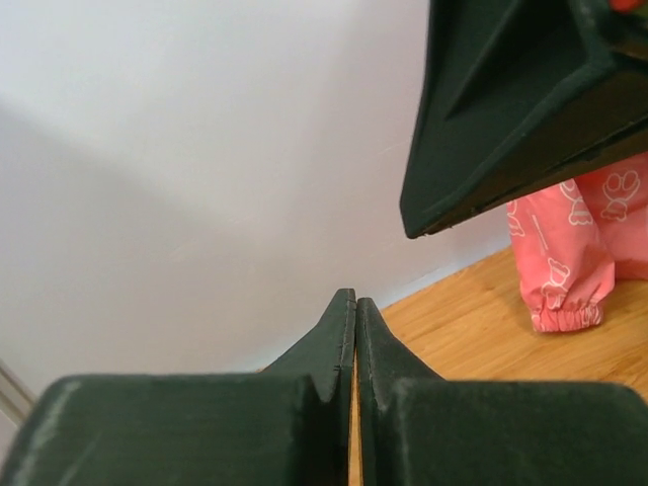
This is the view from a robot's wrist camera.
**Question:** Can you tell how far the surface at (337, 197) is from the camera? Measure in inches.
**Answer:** 27.7

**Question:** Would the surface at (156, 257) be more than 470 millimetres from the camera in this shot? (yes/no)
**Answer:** Yes.

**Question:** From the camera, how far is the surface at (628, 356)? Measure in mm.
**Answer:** 430

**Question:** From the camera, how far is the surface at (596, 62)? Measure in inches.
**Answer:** 2.3

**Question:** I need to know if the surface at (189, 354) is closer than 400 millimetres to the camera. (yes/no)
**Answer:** No.

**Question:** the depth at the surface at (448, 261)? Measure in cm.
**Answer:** 75.1

